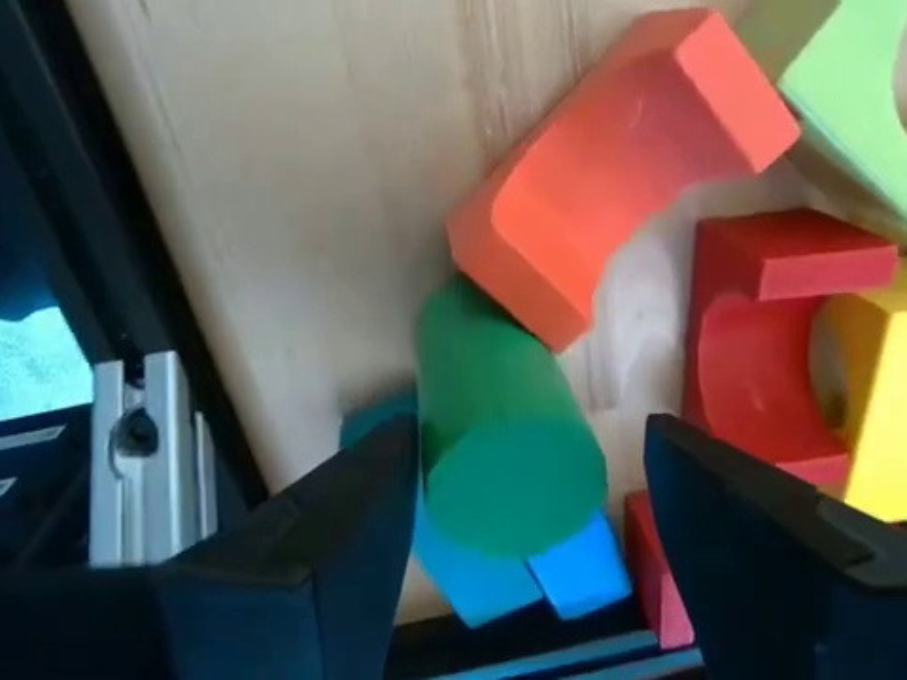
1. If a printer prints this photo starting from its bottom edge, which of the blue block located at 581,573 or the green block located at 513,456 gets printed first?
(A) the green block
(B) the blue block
B
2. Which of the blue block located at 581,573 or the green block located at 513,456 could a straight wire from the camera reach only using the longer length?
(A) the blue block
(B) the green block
A
